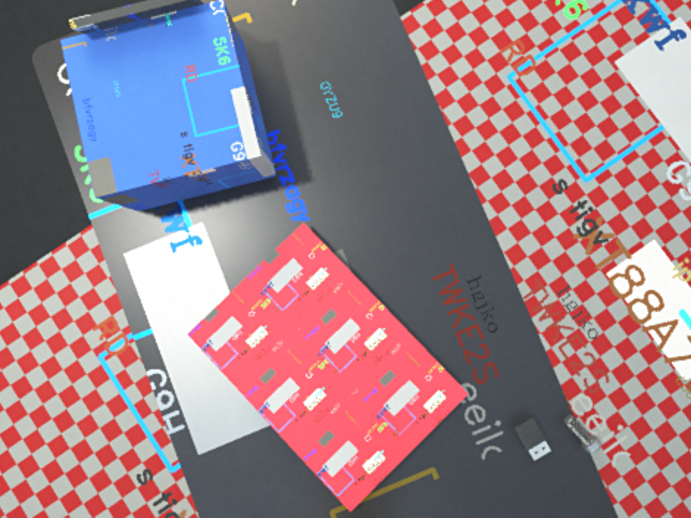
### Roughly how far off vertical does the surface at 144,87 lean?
90 deg

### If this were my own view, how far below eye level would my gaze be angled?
88 deg

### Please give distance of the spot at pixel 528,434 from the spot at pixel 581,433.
4 centimeters

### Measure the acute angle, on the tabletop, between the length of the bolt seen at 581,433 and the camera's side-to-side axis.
48 deg

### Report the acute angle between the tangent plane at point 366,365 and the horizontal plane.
0 deg

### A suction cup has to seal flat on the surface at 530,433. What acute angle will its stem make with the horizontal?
90 deg

